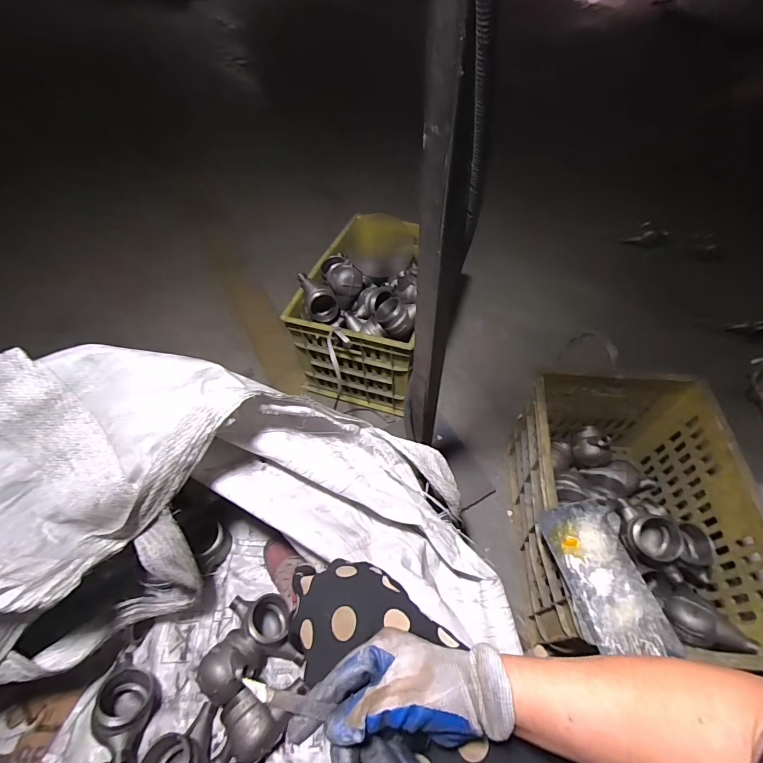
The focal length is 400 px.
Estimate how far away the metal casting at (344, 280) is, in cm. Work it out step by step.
Opposite edges: (361, 273), (340, 307)
True span ~ 10.8 cm
Span in pixels = sqrt((361 - 340)**2 + (307 - 273)**2) = 40 px
Distance from the camera = focal length * true span / span in pixels = 400 * 10.8 / 40 = 108.0 cm
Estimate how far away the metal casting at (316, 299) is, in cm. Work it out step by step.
Opposite edges: (305, 274), (317, 322)
True span ~ 13.1 cm
Span in pixels = sqrt((317 - 305)**2 + (322 - 274)**2) = 49 px
Distance from the camera = focal length * true span / span in pixels = 400 * 13.1 / 49 = 106.9 cm
